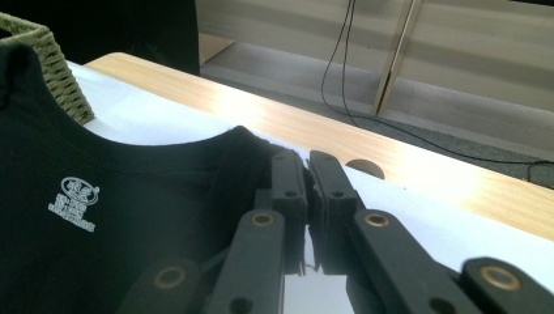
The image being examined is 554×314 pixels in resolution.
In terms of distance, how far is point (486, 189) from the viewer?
0.33 metres

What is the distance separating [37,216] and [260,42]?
1.51 m

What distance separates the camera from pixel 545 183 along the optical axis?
1.19 metres

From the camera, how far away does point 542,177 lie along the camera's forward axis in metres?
1.21

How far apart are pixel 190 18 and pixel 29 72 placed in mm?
1210

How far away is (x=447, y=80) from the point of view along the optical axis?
1244 mm

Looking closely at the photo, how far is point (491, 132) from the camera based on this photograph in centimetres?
141.7

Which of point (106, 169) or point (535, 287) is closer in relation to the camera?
point (535, 287)

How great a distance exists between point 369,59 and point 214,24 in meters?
0.87

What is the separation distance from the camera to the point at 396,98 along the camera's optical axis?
1628mm

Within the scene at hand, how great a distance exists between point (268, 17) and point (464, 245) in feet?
4.58

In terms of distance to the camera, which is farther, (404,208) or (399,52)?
(399,52)

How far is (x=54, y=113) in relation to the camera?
0.17 meters

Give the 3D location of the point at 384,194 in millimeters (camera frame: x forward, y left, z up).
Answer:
(301, -115, -40)

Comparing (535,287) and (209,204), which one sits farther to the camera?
(209,204)

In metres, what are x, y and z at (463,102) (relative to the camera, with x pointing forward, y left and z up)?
(1.597, -1.056, 0.304)

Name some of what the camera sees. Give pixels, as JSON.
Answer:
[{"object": "cloth", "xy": [131, 190]}]

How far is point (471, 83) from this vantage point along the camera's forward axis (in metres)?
1.21
